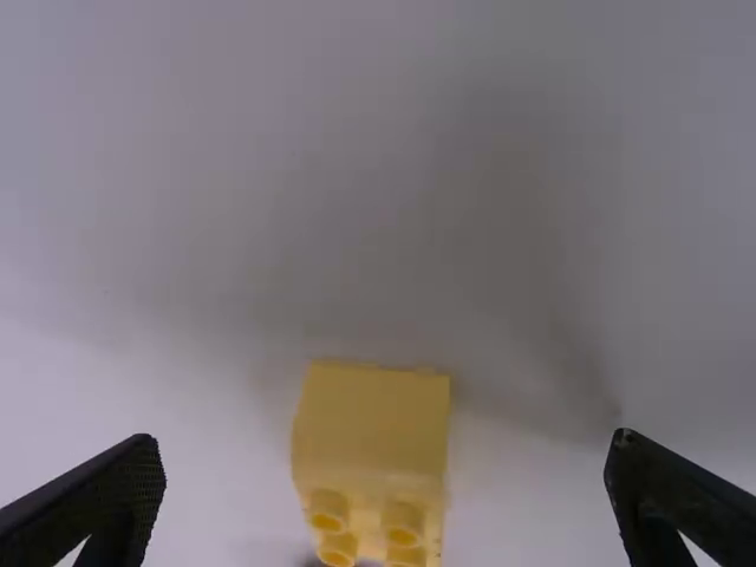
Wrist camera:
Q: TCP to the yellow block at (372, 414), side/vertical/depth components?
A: left: 2 millimeters, up: 8 millimeters, forward: 4 millimeters
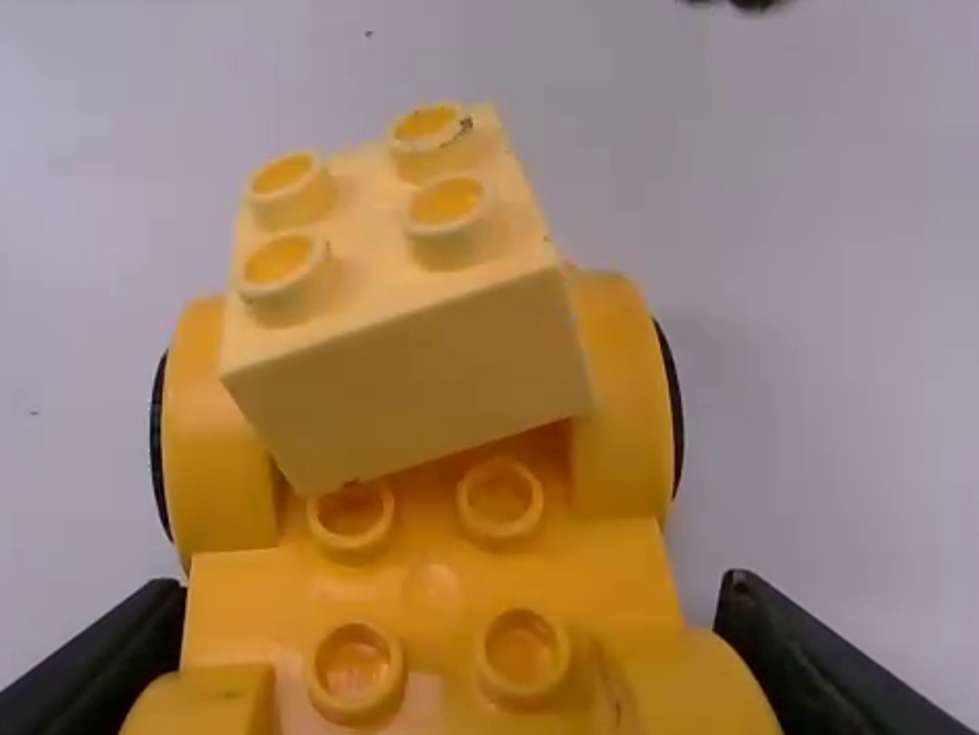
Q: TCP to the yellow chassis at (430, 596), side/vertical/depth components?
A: left: 2 millimeters, up: 11 millimeters, back: 7 millimeters
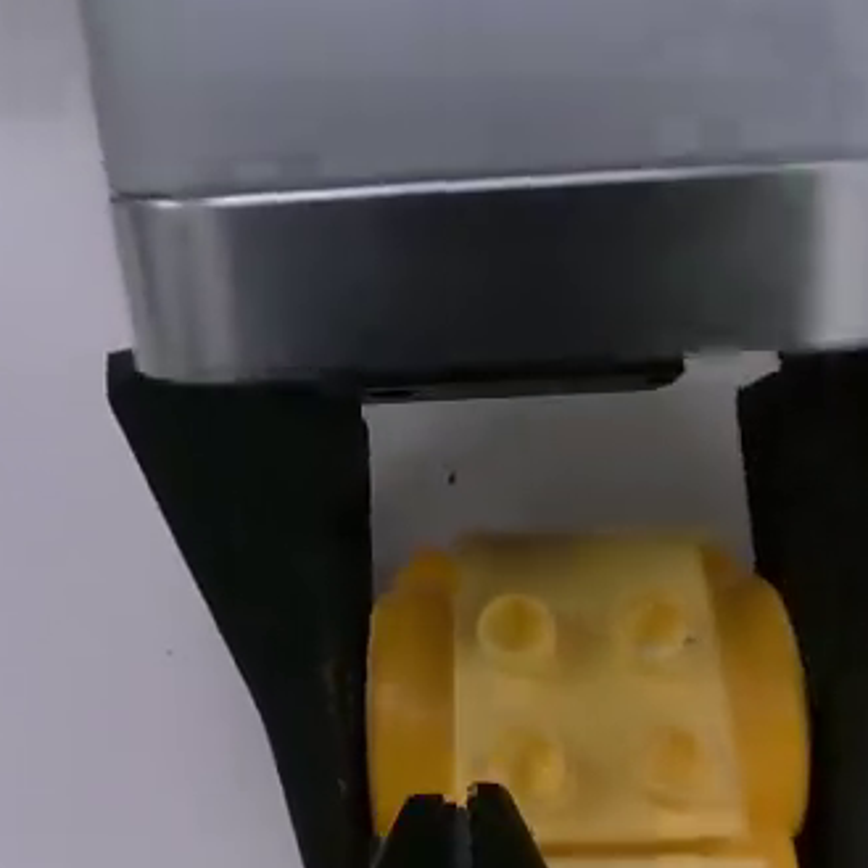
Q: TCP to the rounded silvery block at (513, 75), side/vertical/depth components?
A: right: 3 millimeters, up: 66 millimeters, forward: 2 millimeters
